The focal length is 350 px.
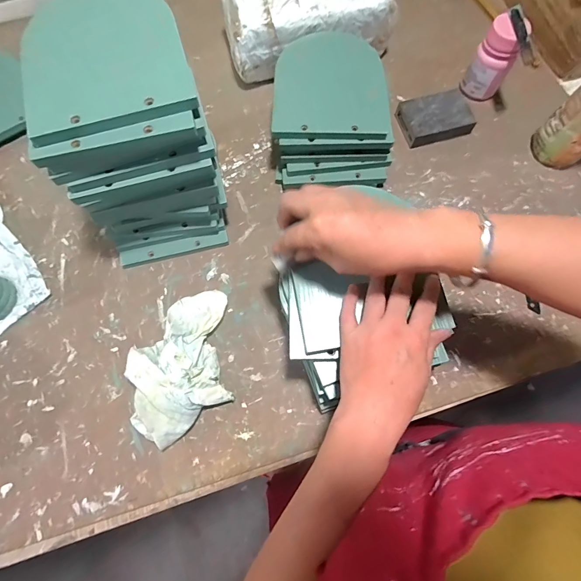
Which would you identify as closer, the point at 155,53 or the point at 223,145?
the point at 155,53

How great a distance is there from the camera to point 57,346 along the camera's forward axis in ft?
1.51

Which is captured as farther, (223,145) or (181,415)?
(223,145)

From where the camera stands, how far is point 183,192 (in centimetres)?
40.8

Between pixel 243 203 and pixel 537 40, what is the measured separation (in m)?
0.61

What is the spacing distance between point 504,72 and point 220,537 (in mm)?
1476

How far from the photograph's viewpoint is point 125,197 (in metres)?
0.38

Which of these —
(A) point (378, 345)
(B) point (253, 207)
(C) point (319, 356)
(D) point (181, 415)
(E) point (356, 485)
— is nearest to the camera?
(E) point (356, 485)

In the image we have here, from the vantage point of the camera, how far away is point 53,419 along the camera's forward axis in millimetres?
431

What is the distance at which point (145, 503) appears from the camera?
0.40m

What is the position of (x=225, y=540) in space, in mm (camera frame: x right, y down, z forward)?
(-222, 857, 1201)

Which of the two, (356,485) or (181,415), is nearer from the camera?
(356,485)

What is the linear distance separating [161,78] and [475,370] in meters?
0.47

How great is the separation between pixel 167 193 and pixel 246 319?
0.18 m

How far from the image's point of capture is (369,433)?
0.28 meters

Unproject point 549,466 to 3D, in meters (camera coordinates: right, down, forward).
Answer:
(0.149, 0.101, 0.201)

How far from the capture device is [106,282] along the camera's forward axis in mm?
483

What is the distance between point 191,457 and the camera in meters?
0.41

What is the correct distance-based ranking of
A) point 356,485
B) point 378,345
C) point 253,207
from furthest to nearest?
point 253,207
point 378,345
point 356,485

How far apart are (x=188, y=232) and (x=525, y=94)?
586mm

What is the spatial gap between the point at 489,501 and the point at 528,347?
0.33 m

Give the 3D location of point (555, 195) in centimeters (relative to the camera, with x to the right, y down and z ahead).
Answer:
(39.0, -14.1, 51.6)

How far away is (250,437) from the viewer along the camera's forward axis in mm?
421
